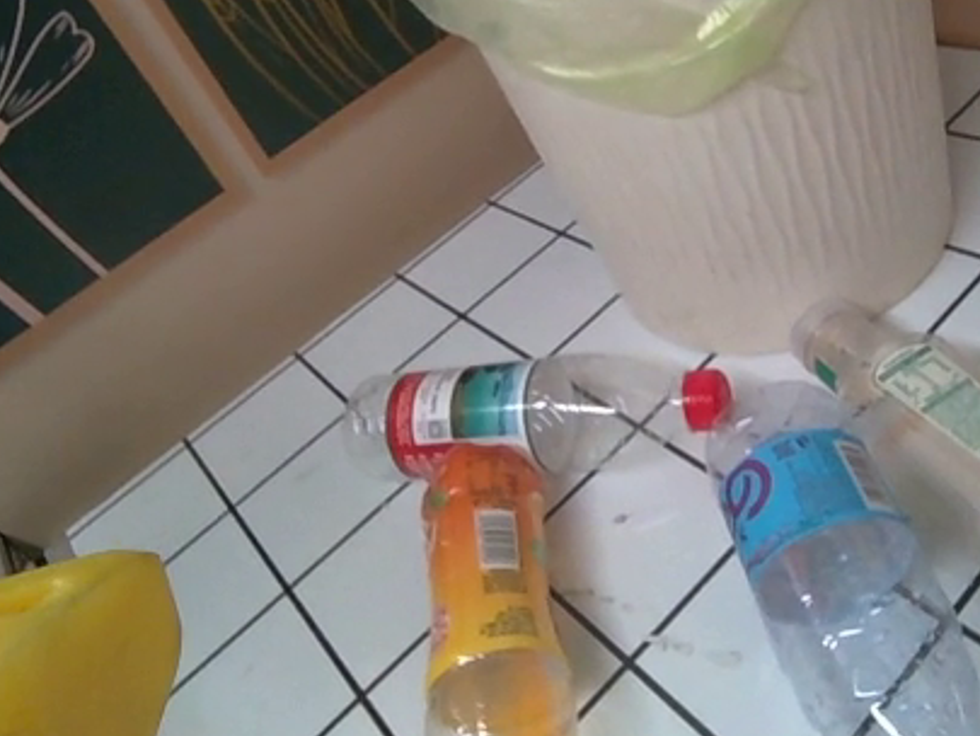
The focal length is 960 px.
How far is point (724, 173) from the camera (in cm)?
46.6
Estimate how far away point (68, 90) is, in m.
0.670
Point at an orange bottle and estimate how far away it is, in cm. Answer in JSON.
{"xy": [492, 601], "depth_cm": 41.5}
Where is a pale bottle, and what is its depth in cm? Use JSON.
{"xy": [937, 417], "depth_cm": 40.3}
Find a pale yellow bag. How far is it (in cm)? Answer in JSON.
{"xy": [610, 18], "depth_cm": 40.7}
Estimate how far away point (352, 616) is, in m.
0.514
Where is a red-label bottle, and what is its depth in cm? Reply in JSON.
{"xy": [526, 412], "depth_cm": 50.4}
